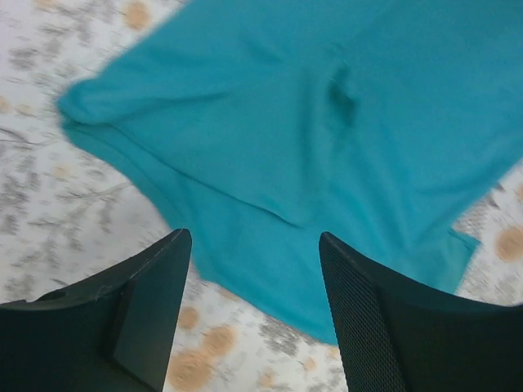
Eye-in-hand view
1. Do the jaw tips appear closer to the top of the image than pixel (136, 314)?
Yes.
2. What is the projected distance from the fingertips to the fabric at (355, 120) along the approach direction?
The fabric at (355, 120): 160 millimetres.
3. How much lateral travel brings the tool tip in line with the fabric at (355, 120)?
About 91 millimetres to the right.
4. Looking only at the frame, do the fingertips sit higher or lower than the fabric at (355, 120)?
In the frame, the fingertips appear lower than the fabric at (355, 120).
